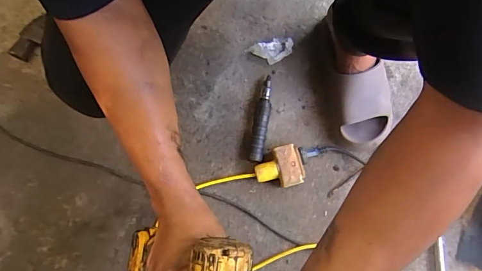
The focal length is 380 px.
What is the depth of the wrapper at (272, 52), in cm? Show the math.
Edges: (245, 52), (292, 39)
True span across the view ≈ 10.0 cm
Span in pixels = √((292 − 245)² + (52 − 39)²) = 49 px
Depth = focal length × true span ÷ span in pixels = 380 × 10.0 ÷ 49 = 77.6 cm
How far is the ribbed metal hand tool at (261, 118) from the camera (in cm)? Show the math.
Edges: (268, 75), (254, 162)
True span across the view ≈ 17.3 cm
Span in pixels = √((268 − 254)² + (162 − 75)²) = 88 px
Depth = focal length × true span ÷ span in pixels = 380 × 17.3 ÷ 88 = 74.7 cm
